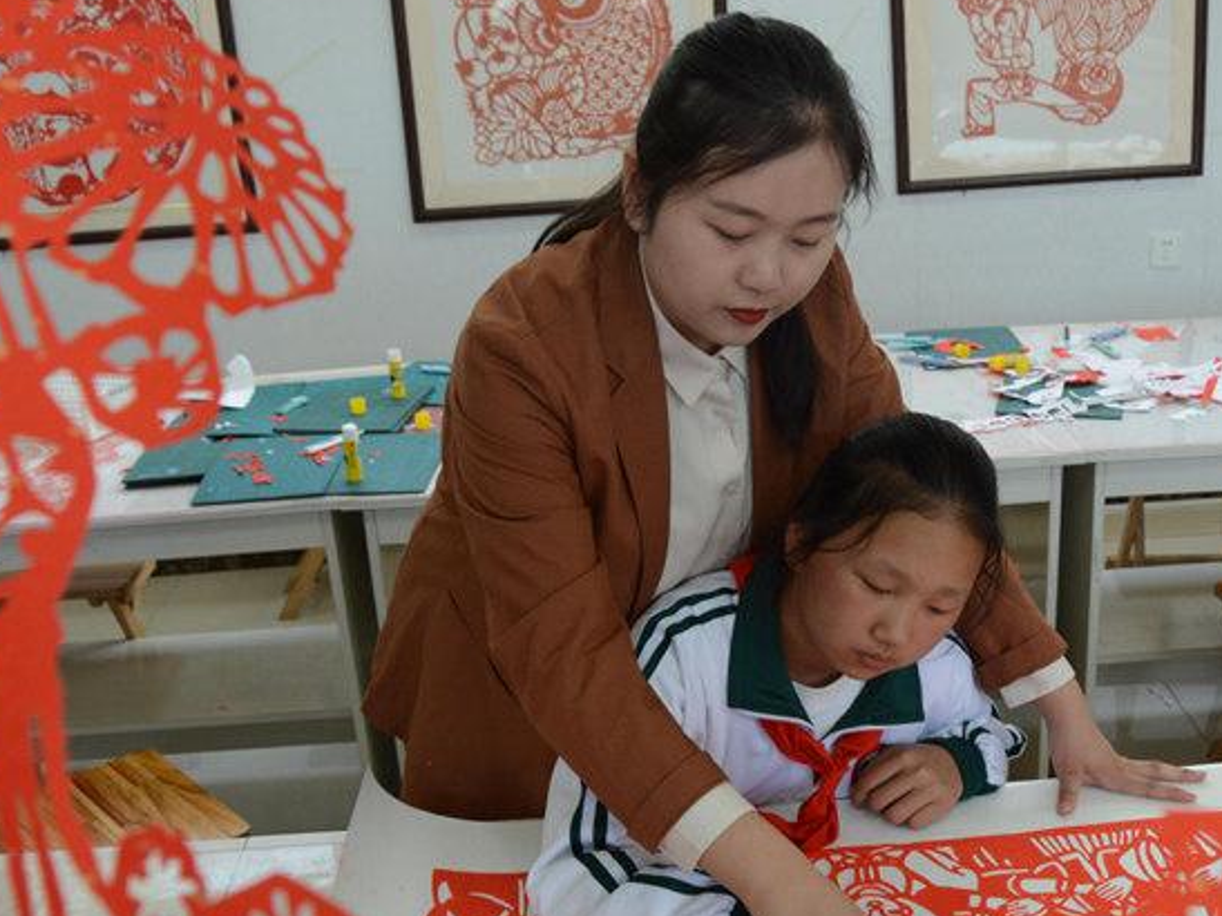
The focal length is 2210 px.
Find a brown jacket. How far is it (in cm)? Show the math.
Location: (593, 541)
Opposite edges: (445, 809), (834, 260)
Apparent size = sqrt((834 - 445)^2 + (809 - 260)^2) = 673 px
Actual size: about 66.0 cm
Distance = focal length * actual size / apparent size = 2210 * 66.0 / 673 = 216.7 cm
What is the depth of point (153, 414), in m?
1.642
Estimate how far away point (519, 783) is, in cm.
245.6
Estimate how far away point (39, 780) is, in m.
1.642
